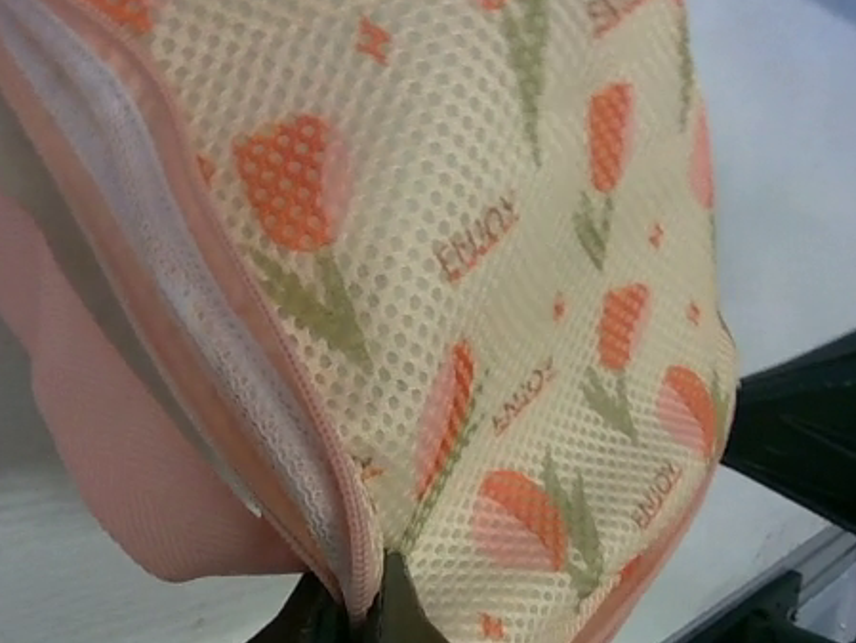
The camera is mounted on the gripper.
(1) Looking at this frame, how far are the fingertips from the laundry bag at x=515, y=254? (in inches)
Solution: 2.7 in, roughly.
